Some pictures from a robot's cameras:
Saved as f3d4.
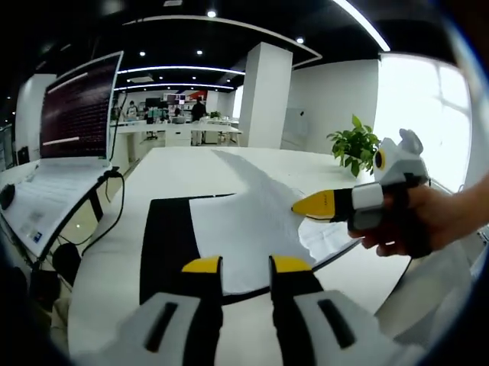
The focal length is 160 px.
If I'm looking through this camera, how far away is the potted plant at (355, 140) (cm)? 80.1
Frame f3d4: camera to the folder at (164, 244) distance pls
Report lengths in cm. 26.7
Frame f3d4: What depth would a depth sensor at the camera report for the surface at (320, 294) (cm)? 5.8
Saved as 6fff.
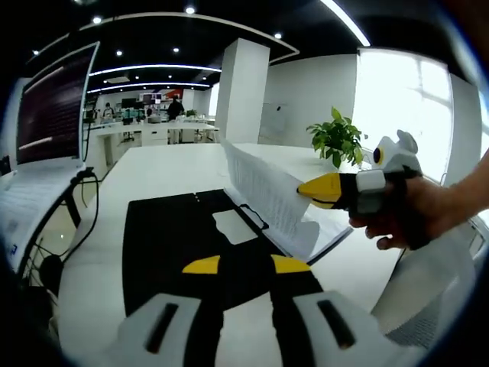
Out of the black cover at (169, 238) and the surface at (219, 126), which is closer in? black cover at (169, 238)
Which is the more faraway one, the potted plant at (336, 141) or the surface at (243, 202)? potted plant at (336, 141)
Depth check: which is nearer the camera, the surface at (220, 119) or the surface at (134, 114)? surface at (220, 119)
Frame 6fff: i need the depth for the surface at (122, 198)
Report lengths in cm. 34.3
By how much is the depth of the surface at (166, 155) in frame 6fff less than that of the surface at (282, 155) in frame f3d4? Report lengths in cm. 36.6
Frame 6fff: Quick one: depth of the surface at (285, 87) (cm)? 309.7
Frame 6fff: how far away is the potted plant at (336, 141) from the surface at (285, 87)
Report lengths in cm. 299.9
